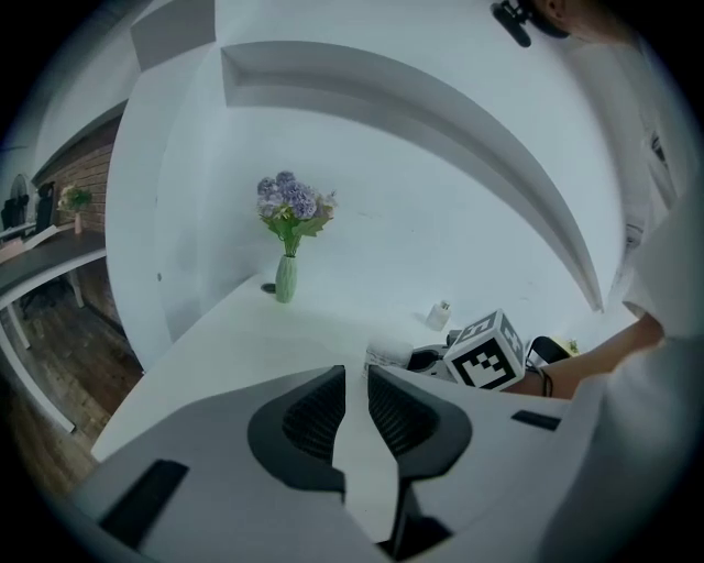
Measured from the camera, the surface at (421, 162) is 45.6 centimetres away.
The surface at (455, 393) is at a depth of 6.3 centimetres.
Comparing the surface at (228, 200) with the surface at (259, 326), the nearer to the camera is the surface at (259, 326).
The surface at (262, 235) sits 49.8 centimetres from the camera.
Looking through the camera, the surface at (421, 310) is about 65.7 centimetres away.
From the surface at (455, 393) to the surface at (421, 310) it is 64.0 centimetres.
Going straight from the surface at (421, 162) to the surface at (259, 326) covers 67.0 centimetres.
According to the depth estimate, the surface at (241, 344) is 26.0 centimetres from the camera.
